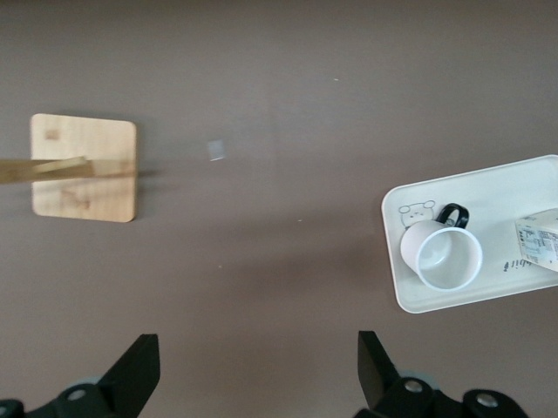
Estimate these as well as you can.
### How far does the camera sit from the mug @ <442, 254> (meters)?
That's 0.563 meters.

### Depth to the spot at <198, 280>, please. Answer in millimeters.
Roughly 567 millimeters from the viewpoint.

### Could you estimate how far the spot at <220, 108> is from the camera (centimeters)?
The camera is 53.0 centimeters from the spot at <220, 108>.

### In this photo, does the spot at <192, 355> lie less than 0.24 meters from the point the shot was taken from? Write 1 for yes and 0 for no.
0

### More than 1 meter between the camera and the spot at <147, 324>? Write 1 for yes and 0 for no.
0

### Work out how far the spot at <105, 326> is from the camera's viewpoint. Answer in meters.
Close to 0.577 meters.

